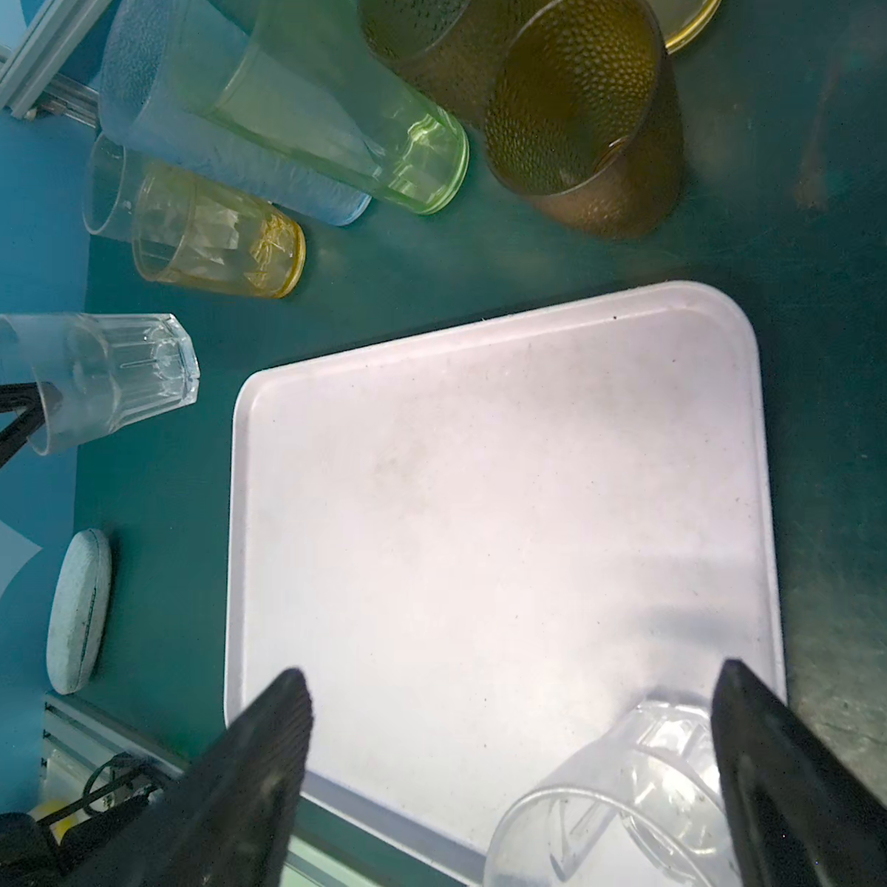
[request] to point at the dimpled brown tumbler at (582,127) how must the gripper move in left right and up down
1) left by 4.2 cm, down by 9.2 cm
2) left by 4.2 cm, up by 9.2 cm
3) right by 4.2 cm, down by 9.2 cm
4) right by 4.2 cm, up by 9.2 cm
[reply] 4)
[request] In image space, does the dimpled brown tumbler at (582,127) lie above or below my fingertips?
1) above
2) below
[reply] 1)
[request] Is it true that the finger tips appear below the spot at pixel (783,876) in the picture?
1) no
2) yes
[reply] 1)
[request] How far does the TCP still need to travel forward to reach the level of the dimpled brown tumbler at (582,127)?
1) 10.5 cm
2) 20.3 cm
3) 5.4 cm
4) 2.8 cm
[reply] 2)
